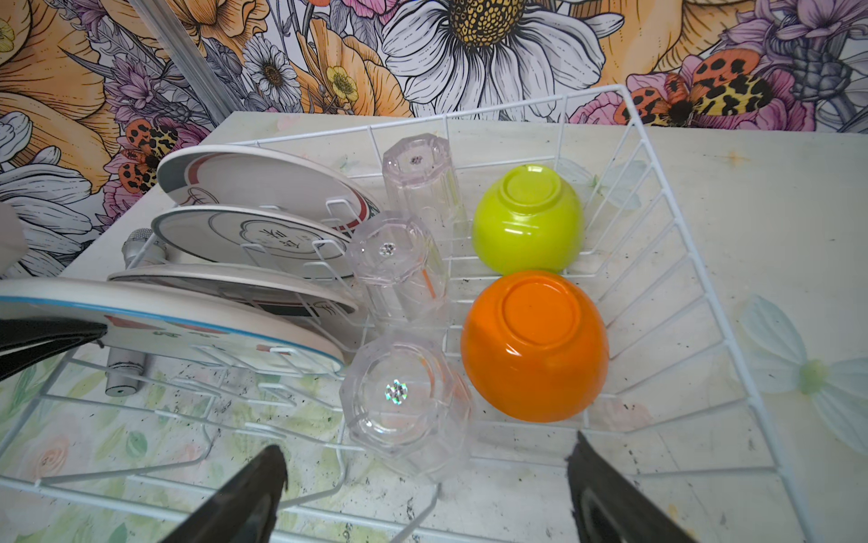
- Horizontal alignment with the spotted blue-edged plate @ [188, 324] requires moving which way, left or right?
= left
- Question for the scene: gripper goes 40 millimetres ahead in its facing direction — is the spotted blue-edged plate @ [188, 324] still beyond it? Reply YES or NO.
= YES
- What vertical jog, in the gripper's own frame, puts the fingertips in line with the spotted blue-edged plate @ [188, 324]? In mm, please.
= 9 up
